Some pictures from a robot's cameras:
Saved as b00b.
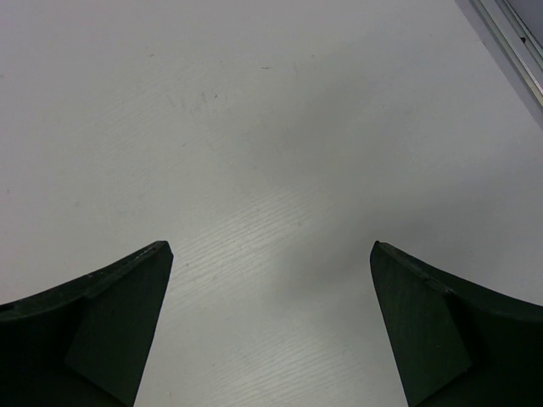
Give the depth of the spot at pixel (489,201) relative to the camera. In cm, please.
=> About 28.1 cm.
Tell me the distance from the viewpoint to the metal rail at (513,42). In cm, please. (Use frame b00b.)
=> About 31.3 cm.
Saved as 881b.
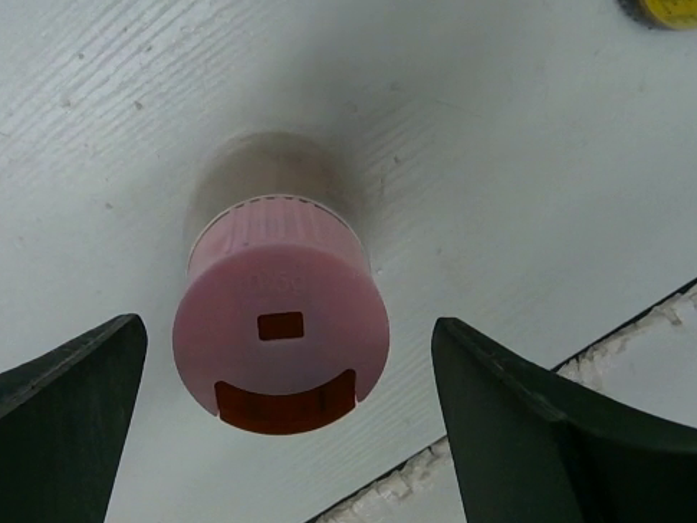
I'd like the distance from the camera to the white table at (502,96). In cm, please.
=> About 21.1 cm.
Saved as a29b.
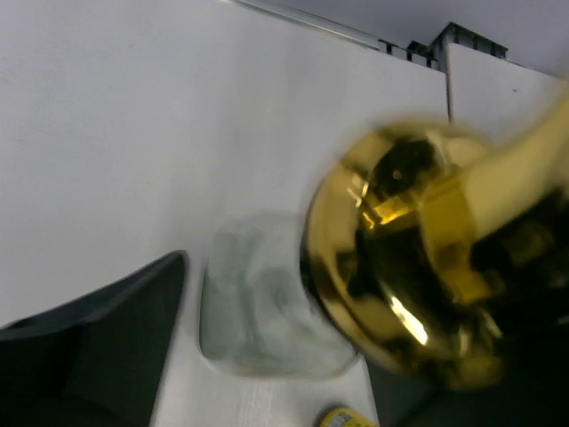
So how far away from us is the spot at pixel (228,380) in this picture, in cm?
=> About 26.7 cm.
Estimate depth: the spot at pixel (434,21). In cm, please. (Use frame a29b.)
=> About 44.8 cm.
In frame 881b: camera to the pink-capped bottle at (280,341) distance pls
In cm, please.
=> About 11.5 cm.
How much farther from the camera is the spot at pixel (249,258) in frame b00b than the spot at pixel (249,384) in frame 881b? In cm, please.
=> 18.9 cm.
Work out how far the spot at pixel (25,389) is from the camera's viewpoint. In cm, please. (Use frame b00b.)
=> About 7.0 cm.
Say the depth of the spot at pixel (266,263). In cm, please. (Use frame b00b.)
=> About 30.4 cm.
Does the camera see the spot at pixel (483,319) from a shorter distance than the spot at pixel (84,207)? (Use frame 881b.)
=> No.
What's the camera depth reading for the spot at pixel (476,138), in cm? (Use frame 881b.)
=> About 21.5 cm.
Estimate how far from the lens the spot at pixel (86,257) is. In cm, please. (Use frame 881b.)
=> About 20.8 cm.
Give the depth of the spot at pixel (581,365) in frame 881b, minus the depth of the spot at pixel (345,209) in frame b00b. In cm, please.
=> -4.0 cm.
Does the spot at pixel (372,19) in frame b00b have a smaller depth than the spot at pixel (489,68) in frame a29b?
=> Yes.
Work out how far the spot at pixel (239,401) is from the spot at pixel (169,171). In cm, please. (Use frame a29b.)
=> About 19.6 cm.
